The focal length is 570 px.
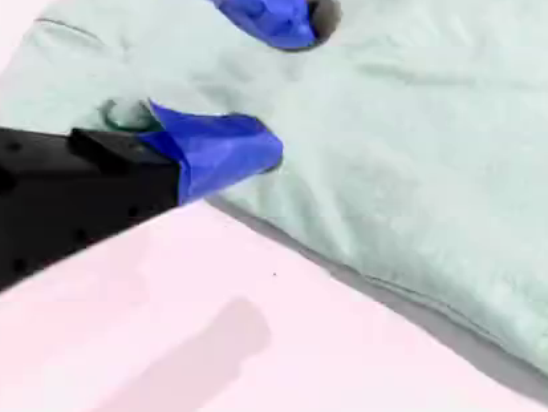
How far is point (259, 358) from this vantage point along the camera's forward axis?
0.497ft

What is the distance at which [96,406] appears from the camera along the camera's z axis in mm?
145

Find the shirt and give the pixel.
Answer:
(511, 121)

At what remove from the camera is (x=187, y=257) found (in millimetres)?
175

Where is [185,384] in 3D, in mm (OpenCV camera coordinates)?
(-21, 47, 148)

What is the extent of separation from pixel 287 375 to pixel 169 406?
1.12 inches

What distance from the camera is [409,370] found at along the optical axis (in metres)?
0.147

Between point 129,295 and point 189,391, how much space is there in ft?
0.114

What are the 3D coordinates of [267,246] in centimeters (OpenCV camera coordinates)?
(-0.2, 1.4, 17.7)

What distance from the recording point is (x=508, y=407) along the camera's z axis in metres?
0.138

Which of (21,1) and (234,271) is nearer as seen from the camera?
(234,271)

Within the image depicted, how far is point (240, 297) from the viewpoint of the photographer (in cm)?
16.5

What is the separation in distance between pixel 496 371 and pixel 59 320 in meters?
0.113

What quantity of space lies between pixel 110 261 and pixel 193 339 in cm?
3.7

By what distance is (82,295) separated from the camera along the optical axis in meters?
0.165

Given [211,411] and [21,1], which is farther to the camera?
[21,1]

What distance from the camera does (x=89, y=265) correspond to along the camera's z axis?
0.172 metres

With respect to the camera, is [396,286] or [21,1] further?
[21,1]
